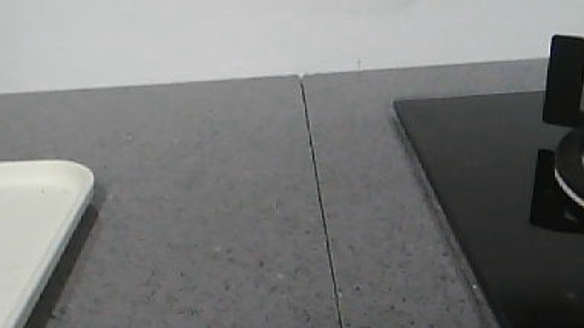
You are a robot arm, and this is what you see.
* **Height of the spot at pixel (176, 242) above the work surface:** 0 centimetres
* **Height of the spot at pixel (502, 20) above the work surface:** 3 centimetres
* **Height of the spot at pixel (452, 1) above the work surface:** 5 centimetres
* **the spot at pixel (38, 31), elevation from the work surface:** 5 centimetres
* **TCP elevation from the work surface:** 9 centimetres
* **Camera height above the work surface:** 17 centimetres
